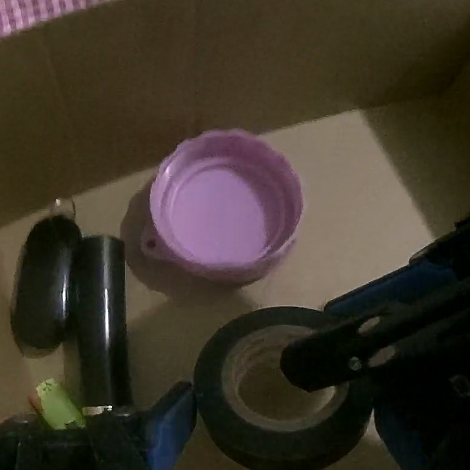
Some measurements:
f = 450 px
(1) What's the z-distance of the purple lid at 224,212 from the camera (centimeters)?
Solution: Close to 21.4 cm.
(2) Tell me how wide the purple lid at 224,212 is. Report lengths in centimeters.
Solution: It measures about 7.0 cm.
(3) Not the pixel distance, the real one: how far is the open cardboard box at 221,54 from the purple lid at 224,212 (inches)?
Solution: Just about 2.9 in.
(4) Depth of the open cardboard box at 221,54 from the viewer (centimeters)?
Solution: It's about 17.4 cm away.
